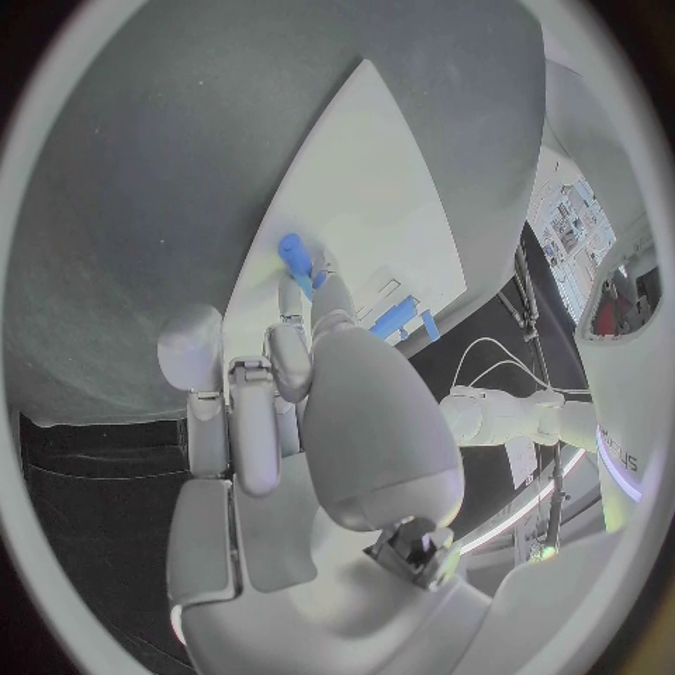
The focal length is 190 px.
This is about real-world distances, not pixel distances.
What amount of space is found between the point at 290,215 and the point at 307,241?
0.020 m

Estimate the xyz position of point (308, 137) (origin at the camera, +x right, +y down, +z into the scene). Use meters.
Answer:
(-0.010, -0.072, 0.067)

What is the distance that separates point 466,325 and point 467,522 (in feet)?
3.077

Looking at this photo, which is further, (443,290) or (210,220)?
(443,290)

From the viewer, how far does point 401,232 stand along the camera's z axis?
135 millimetres

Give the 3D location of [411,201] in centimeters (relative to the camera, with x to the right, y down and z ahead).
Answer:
(5.7, -7.6, 11.3)

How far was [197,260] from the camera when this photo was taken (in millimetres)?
92

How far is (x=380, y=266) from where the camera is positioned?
0.525 ft

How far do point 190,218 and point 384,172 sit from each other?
4.17 inches

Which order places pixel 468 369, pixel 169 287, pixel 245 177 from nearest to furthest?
1. pixel 245 177
2. pixel 169 287
3. pixel 468 369

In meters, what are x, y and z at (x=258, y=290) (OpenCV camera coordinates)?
(-0.052, -0.027, 0.129)

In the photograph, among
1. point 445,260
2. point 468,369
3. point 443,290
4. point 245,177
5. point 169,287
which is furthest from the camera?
point 468,369

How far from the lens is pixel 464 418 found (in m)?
0.328

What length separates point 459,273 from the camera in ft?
0.788

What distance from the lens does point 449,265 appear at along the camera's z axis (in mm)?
206

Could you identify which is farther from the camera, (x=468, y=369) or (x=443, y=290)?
(x=468, y=369)

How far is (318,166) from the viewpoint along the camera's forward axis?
78 mm

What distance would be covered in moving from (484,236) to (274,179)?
25.6cm

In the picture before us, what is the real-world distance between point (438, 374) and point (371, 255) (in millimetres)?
742

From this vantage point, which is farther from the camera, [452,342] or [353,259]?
[452,342]

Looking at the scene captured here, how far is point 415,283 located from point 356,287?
0.086 meters

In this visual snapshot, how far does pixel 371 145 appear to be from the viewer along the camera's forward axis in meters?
0.076

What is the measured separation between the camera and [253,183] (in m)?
0.075
